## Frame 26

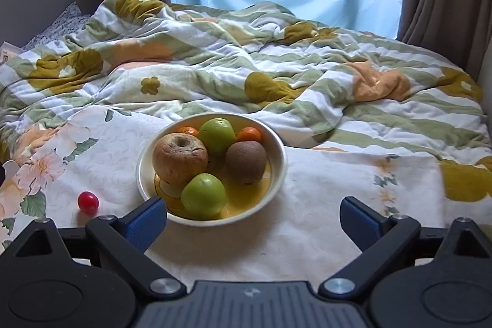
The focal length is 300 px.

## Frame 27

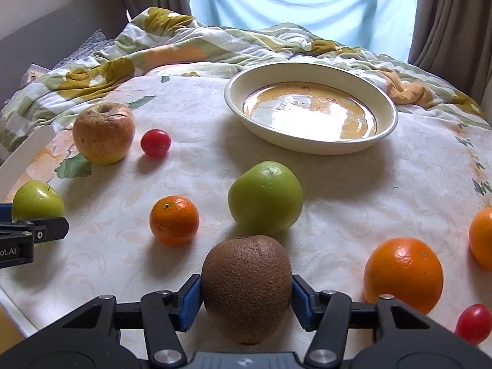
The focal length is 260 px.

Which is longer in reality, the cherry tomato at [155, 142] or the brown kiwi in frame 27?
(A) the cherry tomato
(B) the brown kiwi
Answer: B
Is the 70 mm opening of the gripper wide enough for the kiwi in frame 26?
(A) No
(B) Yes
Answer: B
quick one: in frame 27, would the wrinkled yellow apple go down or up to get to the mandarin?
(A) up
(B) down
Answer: B
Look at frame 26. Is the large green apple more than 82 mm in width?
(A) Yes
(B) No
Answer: B
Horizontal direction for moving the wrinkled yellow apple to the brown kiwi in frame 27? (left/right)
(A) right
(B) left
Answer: A
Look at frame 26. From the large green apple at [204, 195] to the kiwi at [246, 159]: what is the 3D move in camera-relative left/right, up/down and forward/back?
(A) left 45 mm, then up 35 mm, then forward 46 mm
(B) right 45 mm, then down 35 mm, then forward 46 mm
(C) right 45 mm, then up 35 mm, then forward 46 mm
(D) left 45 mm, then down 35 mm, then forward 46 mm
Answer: C
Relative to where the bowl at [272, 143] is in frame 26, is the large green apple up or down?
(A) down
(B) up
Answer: A
